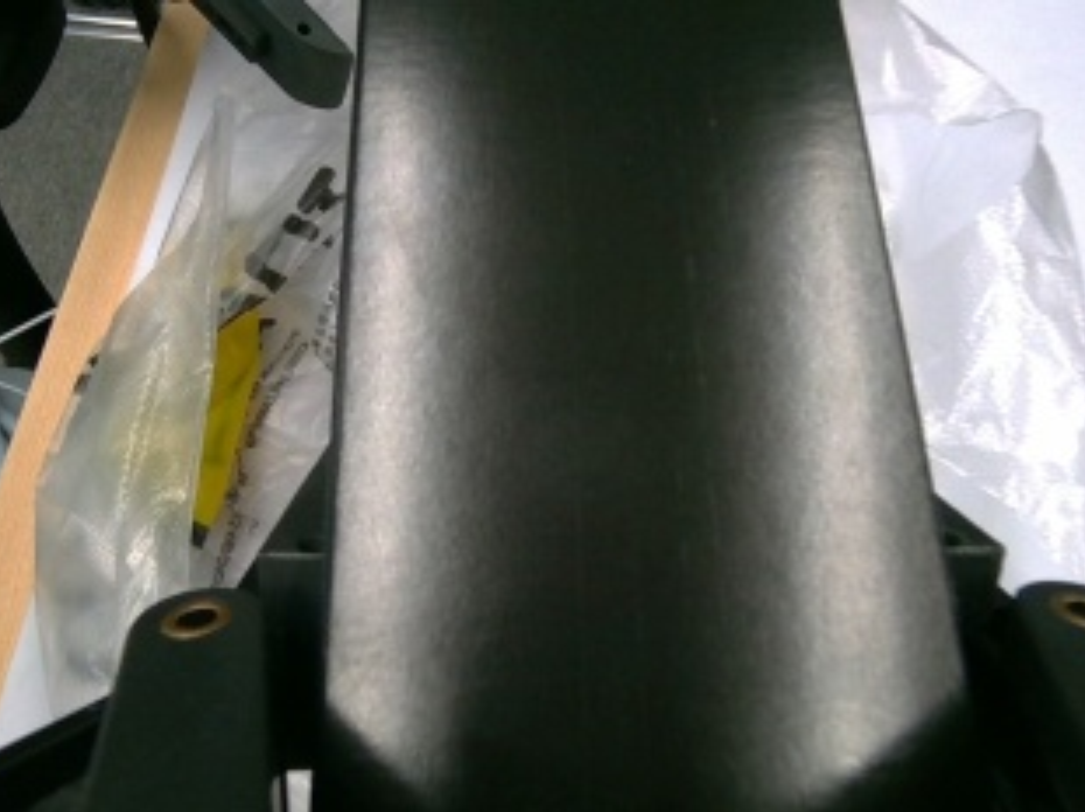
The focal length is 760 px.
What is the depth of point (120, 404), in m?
0.184
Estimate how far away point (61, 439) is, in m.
0.195
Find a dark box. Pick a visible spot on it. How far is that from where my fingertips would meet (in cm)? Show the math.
Where the fingertips would meet: at (583, 464), depth ≈ 11.2 cm
Dark box: at (624, 390), depth ≈ 7.2 cm
Ahead = object depth - fingertip depth = 7.2 - 11.2 = -4.0 cm
Right of the fingertips ≈ 0.1 cm
Down from the fingertips ≈ -0.9 cm
Distance = √(ahead² + right² + down²) = √((-4.0)² + 0.1² + (-0.9)²) = 4.1 cm
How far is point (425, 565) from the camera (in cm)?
6.6
